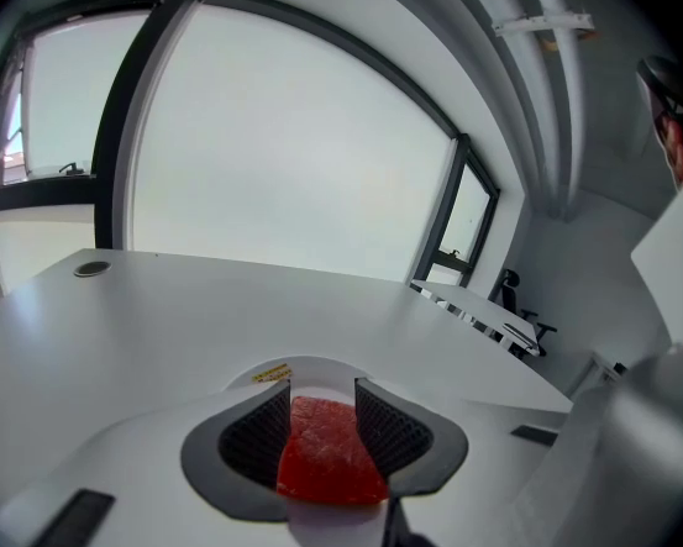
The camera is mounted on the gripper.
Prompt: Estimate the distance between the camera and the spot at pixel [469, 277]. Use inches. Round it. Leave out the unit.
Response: 69

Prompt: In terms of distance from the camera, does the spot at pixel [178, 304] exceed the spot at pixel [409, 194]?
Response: no

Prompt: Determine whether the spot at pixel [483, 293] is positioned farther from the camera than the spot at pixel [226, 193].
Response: yes

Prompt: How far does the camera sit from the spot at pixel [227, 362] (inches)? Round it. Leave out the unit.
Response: 6

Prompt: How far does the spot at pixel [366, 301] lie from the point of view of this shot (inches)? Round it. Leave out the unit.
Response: 15

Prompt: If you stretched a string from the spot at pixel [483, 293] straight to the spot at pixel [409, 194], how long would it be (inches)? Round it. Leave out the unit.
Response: 53

